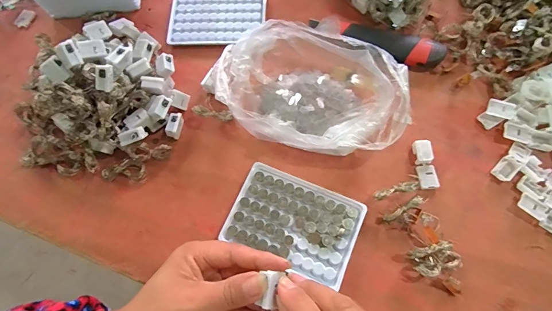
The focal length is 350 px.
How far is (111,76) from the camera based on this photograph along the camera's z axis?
14.29 inches

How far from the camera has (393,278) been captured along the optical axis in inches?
13.85

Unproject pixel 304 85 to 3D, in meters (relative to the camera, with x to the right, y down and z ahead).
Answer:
(0.036, -0.087, 0.436)

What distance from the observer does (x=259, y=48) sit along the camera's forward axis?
0.412 meters

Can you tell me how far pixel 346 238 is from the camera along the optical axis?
35.4 centimetres

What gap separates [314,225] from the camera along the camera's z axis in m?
0.355

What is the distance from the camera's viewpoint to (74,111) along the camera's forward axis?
37.3cm

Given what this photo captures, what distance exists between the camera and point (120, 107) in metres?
0.394

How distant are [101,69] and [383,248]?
343 millimetres

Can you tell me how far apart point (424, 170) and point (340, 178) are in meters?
0.093

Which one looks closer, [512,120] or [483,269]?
[483,269]

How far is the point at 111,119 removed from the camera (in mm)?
394

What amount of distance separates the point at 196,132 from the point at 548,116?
0.406 meters

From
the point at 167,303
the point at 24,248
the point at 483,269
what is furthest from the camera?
the point at 24,248

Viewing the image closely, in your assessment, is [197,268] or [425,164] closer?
[197,268]

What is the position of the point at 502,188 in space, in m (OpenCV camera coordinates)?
(0.247, 0.036, 0.380)

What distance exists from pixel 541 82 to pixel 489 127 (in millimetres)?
78

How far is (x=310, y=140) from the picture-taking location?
36.9 cm

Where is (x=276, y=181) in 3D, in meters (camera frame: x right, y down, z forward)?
(0.000, 0.028, 0.374)

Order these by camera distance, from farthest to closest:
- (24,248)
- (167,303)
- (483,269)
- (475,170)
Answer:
(24,248) > (475,170) > (483,269) > (167,303)

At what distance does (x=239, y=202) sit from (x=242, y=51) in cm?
17.1

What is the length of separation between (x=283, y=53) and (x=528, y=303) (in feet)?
1.215
